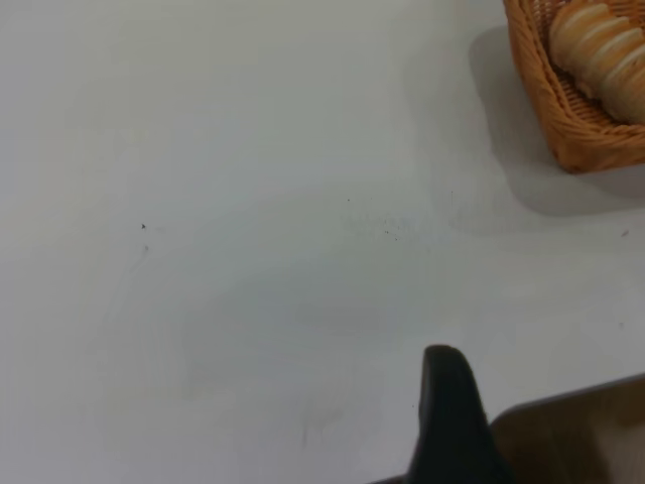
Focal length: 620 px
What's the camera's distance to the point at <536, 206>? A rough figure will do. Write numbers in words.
eighteen inches
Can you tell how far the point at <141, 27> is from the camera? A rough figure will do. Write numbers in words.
twenty-three inches
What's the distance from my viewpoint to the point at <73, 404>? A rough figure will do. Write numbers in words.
sixteen inches
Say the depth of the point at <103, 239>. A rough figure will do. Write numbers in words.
eighteen inches
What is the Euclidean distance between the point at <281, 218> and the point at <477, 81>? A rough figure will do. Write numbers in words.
eight inches
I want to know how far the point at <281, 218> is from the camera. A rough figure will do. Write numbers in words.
eighteen inches
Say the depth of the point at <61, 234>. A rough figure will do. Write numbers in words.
eighteen inches
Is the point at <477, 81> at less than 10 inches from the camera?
no
